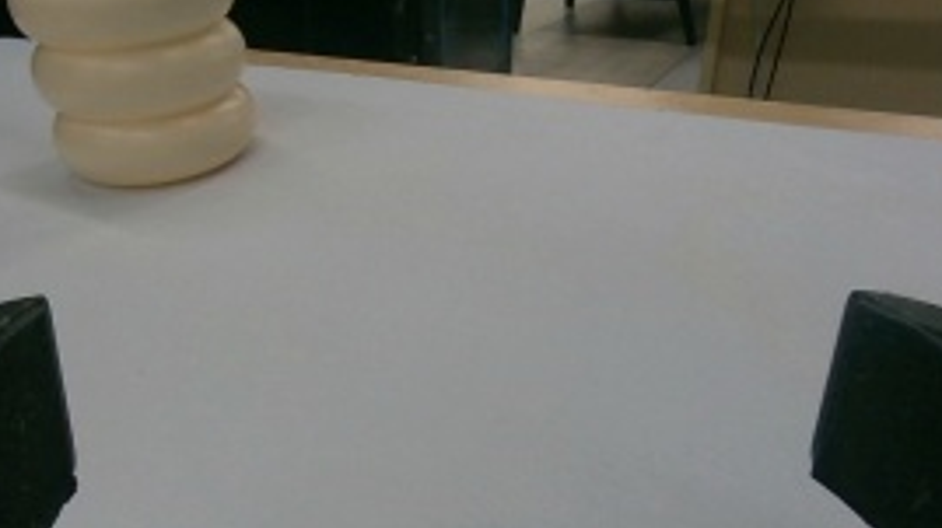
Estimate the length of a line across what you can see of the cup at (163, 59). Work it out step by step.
True span ~ 9.9 cm
Edge pixels: (33, 78), (244, 48)
Span in the image = sqrt((244 - 33)**2 + (78 - 48)**2) = 213 px
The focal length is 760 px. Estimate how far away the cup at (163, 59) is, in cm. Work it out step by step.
Depth = focal length * true span / span in the image = 760 * 9.9 / 213 = 35.3 cm
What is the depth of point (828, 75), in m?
1.358
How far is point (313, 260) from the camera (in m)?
0.298
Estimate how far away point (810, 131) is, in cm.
37.0
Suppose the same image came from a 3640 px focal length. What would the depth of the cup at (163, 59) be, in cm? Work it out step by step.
Depth = focal length * true span / span in the image = 3640 * 9.9 / 213 = 169.2 cm
